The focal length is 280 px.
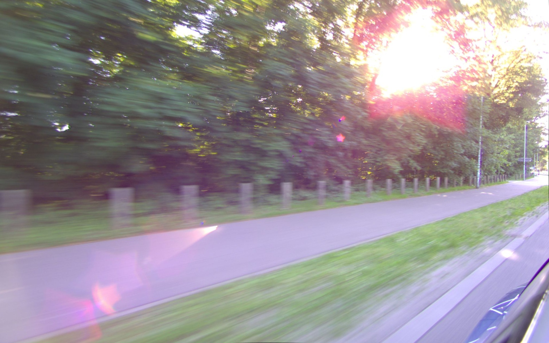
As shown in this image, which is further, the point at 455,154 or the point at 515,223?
the point at 455,154

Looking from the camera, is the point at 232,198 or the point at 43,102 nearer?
the point at 43,102

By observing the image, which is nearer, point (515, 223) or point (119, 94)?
point (119, 94)

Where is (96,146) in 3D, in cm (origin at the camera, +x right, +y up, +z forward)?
(-350, 42, 570)

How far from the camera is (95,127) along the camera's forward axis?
557 cm

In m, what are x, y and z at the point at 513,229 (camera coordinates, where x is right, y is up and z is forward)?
(6.05, -1.48, 7.07)

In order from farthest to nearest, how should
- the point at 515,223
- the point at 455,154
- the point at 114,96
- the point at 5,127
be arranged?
1. the point at 455,154
2. the point at 5,127
3. the point at 515,223
4. the point at 114,96

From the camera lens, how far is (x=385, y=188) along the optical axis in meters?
15.2

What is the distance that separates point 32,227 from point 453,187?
21.6 metres

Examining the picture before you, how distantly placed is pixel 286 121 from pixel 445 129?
14.0 meters

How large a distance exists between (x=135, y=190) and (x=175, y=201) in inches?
44.6

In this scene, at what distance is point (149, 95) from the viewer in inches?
241

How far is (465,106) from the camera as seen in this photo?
69.2 ft

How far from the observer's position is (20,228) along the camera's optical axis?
17.8ft

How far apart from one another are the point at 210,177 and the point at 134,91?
13.2 ft

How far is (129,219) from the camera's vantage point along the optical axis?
6671 millimetres

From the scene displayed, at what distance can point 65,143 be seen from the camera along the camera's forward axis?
7024 millimetres

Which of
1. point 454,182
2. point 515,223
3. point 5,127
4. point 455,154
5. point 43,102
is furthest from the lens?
point 454,182

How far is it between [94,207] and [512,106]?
33.7 meters

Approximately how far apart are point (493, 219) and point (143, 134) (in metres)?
9.67

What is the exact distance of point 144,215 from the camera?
7.14 metres

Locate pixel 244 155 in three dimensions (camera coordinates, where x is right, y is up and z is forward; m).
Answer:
(-0.87, 0.40, 9.16)

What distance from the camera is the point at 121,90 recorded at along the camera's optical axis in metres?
6.36
